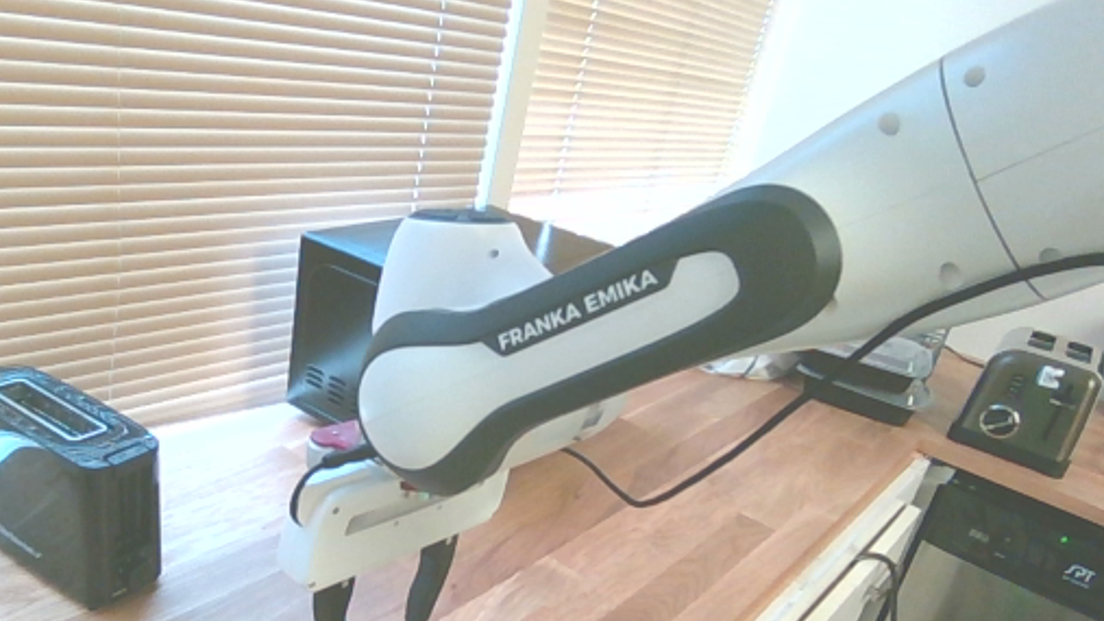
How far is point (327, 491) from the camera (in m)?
0.562
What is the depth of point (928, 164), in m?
0.331
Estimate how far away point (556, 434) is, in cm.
48.2
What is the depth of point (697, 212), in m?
0.362
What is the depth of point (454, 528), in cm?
67.1
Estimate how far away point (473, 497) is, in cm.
67.4
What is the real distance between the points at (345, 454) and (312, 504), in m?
0.039
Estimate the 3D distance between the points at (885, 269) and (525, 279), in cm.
21.8
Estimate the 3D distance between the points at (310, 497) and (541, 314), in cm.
23.2
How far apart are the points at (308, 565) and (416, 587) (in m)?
0.162
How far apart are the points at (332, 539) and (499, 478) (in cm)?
16.5
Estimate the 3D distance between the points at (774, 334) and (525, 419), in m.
0.116
